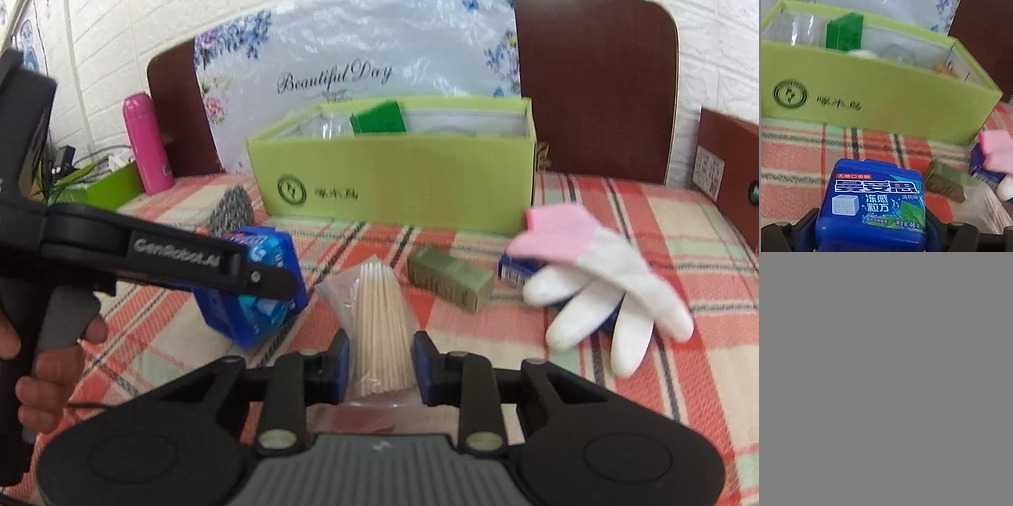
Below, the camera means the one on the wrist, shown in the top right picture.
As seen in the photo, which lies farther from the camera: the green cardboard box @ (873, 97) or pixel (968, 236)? the green cardboard box @ (873, 97)
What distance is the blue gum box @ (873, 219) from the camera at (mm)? about 117 mm
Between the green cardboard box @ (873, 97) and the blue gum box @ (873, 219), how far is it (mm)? about 164 mm
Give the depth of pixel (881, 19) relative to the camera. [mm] about 359 mm
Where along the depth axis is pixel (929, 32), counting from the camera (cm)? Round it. about 38 cm
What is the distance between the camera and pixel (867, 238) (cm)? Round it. about 11 cm
